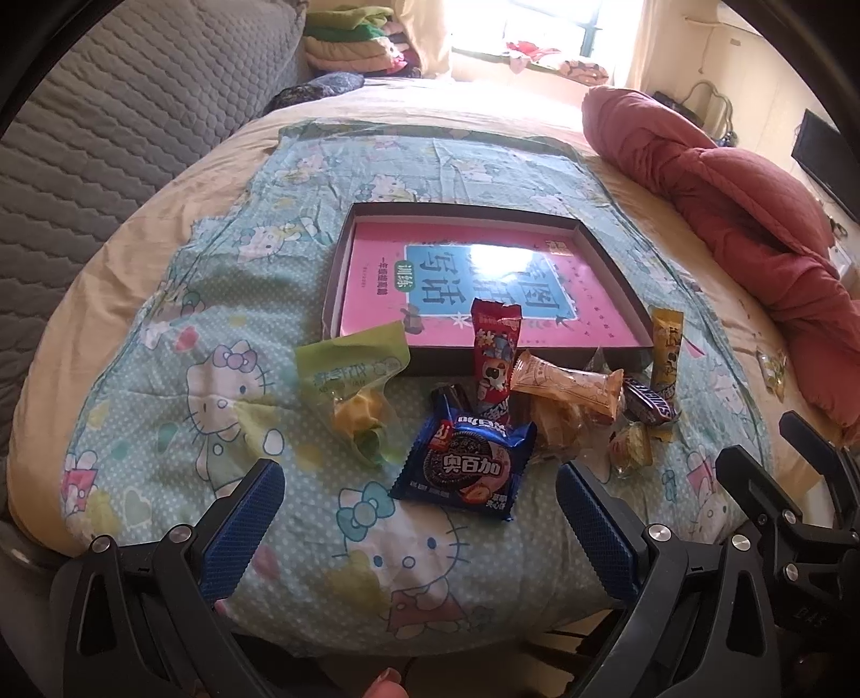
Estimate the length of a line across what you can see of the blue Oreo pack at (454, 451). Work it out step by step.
Real span ≈ 7.0 cm
Edges: (415, 439), (523, 474)
Span in pixels = √((523 - 415)² + (474 - 439)²) = 114 px
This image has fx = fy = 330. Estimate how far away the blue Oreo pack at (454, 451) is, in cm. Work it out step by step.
Depth = focal length × real span / span in pixels = 330 × 7.0 / 114 = 20.3 cm
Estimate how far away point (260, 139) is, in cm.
56.4
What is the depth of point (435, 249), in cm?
35.6
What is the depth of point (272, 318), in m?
0.28
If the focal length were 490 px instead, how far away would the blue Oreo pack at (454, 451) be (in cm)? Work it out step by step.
Depth = focal length × real span / span in pixels = 490 × 7.0 / 114 = 30.1 cm
